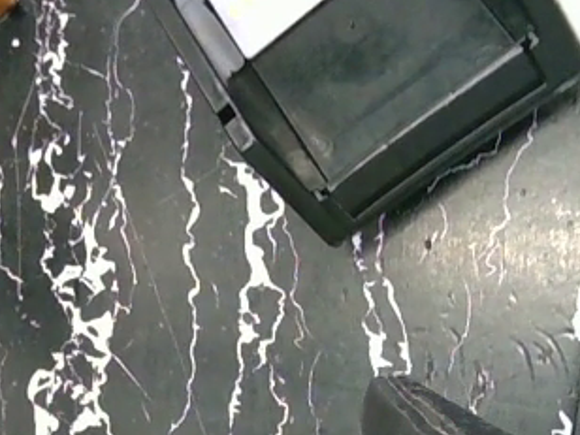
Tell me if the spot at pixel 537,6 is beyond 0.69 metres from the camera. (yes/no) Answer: no
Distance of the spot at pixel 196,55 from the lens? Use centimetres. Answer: 30.6 centimetres
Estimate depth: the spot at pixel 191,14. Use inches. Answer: 13.2 inches
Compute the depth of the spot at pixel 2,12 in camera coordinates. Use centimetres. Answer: 44.0 centimetres
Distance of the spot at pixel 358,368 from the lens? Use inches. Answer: 13.6 inches
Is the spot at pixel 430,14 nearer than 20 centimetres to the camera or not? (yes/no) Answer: no
